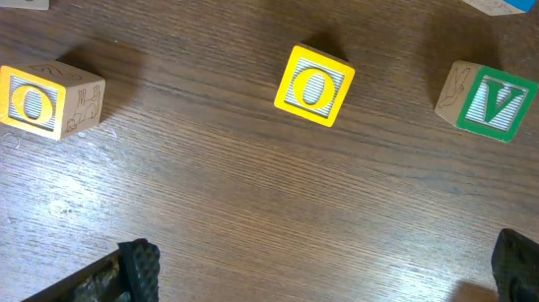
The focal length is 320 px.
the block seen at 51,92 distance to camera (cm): 15.3
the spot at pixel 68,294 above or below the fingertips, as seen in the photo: below
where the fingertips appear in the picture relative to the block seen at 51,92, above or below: below
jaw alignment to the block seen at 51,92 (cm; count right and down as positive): (-12.7, -2.6)
